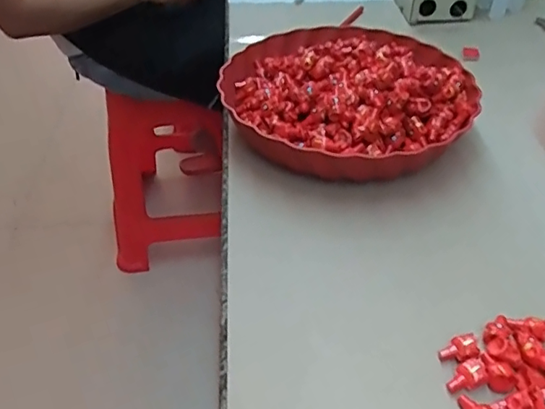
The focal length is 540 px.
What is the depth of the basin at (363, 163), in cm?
54.0
